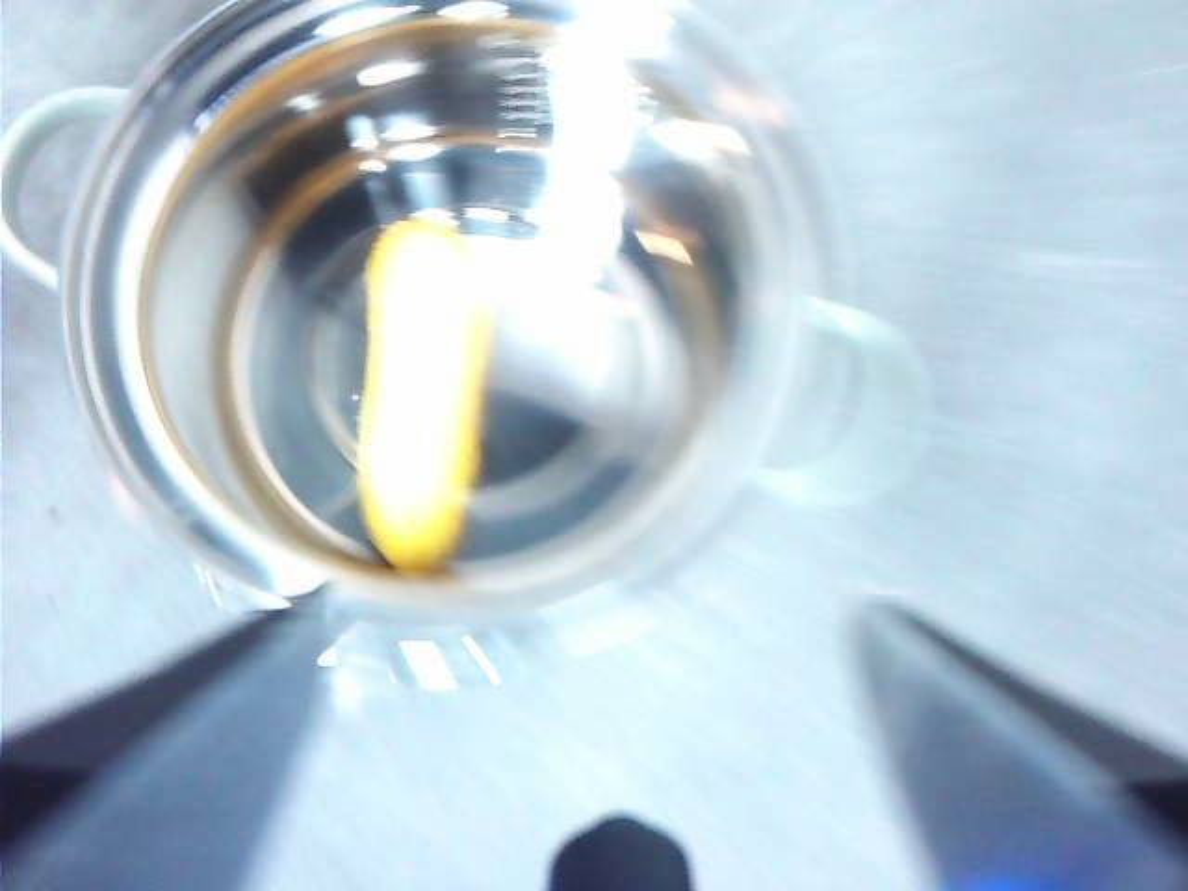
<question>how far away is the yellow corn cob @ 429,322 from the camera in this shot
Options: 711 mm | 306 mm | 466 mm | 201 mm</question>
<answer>306 mm</answer>
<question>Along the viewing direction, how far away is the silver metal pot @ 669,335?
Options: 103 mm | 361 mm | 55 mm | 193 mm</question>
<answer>361 mm</answer>
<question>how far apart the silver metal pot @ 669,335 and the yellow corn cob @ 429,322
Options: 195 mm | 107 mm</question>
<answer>107 mm</answer>
